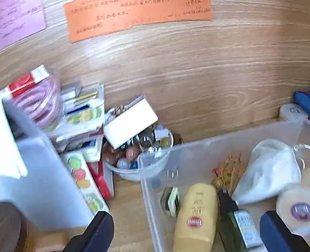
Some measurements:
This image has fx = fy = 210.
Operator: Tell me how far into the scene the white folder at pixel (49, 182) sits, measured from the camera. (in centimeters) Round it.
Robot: 23 cm.
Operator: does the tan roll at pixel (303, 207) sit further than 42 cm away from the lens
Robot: nope
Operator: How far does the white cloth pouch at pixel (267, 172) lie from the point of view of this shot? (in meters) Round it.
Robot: Estimated at 0.21 m.
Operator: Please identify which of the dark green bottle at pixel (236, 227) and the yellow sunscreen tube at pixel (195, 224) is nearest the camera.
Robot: That would be the dark green bottle.
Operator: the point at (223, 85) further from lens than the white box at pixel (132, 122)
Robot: yep
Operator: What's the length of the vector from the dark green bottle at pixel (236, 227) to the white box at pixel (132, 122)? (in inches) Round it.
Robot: It comes to 7 in.
